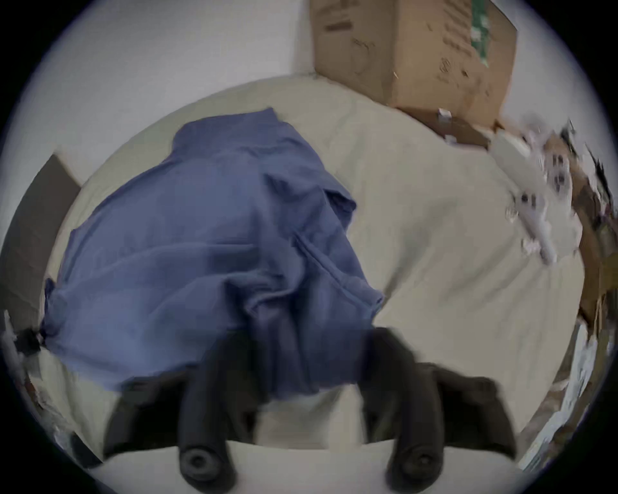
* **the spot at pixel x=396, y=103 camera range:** 29.9 centimeters
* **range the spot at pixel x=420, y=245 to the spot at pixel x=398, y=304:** 5.7 centimeters
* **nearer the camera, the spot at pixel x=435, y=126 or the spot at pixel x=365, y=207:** The spot at pixel x=365, y=207
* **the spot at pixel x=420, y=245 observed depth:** 13.7 centimeters
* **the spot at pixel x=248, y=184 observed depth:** 17.7 centimeters
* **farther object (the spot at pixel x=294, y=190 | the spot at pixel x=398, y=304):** The spot at pixel x=294, y=190
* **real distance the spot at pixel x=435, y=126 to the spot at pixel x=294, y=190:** 34.7 centimeters
